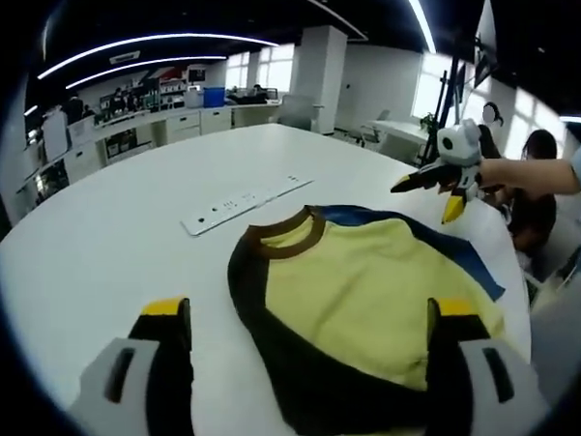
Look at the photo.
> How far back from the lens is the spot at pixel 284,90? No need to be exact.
Approximately 473 cm.
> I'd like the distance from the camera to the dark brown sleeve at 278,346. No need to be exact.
Roughly 15 cm from the viewpoint.
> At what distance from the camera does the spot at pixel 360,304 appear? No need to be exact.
Close to 20 cm.
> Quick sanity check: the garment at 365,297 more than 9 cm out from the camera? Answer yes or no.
yes
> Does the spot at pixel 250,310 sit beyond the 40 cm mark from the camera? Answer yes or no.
no
